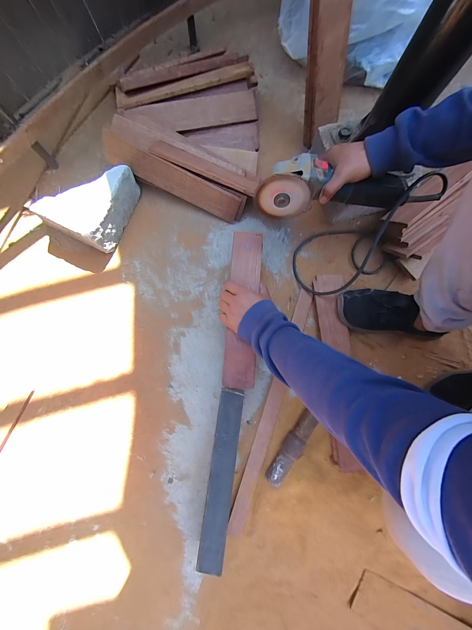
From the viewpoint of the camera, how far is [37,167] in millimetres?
610

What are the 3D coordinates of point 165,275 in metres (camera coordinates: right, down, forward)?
(-0.177, -0.099, 0.584)

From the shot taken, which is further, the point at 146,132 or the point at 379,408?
the point at 146,132

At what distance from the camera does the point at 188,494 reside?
49.8 centimetres

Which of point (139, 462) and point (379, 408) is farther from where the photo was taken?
point (139, 462)

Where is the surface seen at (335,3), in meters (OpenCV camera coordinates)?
(0.185, -0.581, 0.434)

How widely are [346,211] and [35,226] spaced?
0.789 meters

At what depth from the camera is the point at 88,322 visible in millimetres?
572

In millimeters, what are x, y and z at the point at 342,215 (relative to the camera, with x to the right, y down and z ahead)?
(259, -241, 563)

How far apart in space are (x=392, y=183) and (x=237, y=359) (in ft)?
1.422

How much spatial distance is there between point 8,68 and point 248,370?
3.375ft

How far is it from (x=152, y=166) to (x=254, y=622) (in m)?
0.987

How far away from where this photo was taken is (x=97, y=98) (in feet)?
2.072

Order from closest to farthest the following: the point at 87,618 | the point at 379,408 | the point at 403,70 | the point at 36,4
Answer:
the point at 379,408 → the point at 403,70 → the point at 87,618 → the point at 36,4

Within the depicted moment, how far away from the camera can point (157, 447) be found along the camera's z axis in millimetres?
515

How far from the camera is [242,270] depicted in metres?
0.505

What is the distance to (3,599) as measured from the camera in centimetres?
45.7

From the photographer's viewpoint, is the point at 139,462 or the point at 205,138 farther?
the point at 205,138

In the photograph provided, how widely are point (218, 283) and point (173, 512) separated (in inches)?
20.15

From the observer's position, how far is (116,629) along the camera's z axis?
0.457 meters

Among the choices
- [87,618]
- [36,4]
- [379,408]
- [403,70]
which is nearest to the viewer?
[379,408]

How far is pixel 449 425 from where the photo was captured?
0.570 ft

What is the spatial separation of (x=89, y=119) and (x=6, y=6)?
26.5 cm
